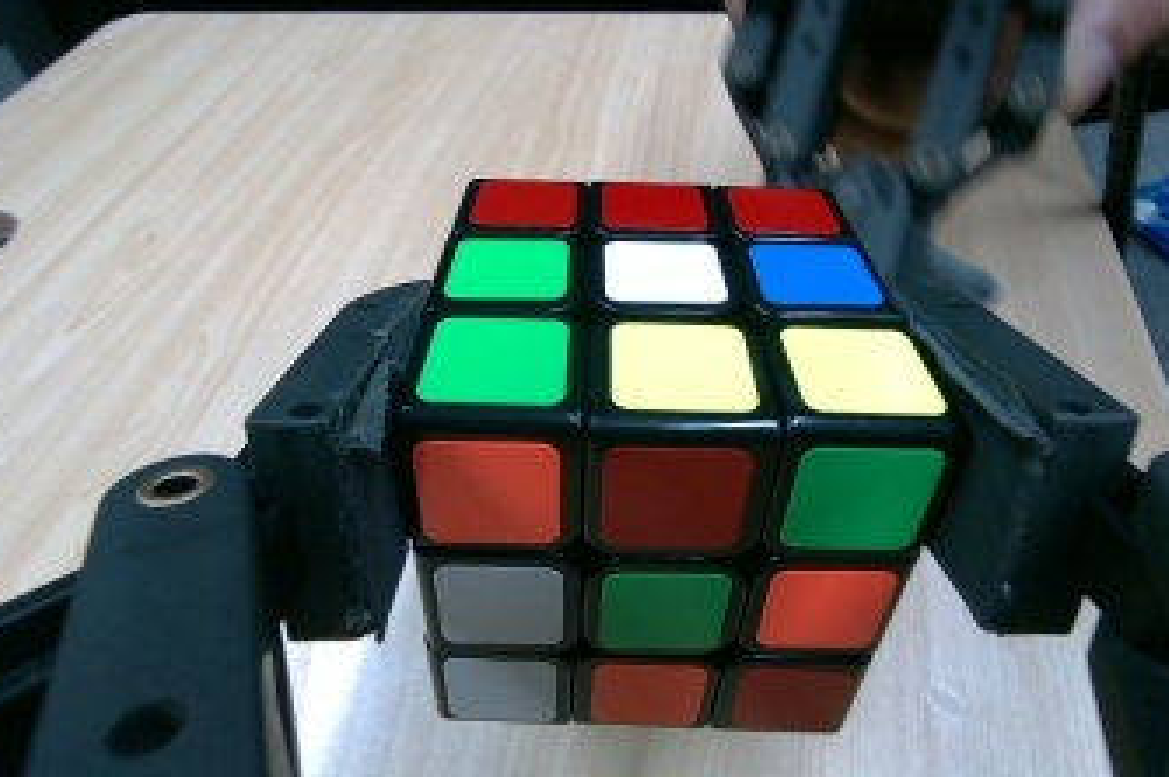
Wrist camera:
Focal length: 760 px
**Question:** Any idea how wide the colourful puzzle cube located at (x=670, y=463) is, in cm?
**Answer:** about 5.8 cm

**Question:** From this vantage point, how far off is the colourful puzzle cube located at (x=670, y=463), in cm?
**Answer:** about 7.9 cm

